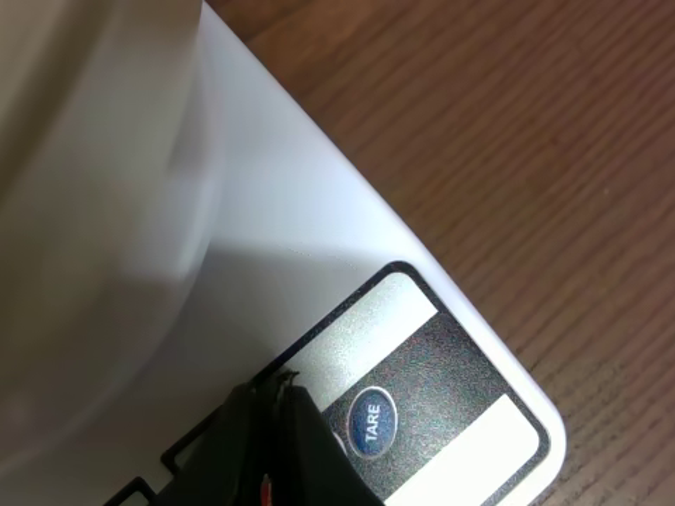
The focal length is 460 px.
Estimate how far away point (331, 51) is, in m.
0.13
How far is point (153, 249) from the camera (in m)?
0.10
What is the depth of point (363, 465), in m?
0.10
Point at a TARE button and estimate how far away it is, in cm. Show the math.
Location: (371, 413)
Edges: (372, 387), (372, 457)
Size in the image = 457 - 387 = 70 px
Physical size ≈ 1.5 cm
Distance = focal length · physical size / size in the image = 460 · 1.5 / 70 = 9.9 cm
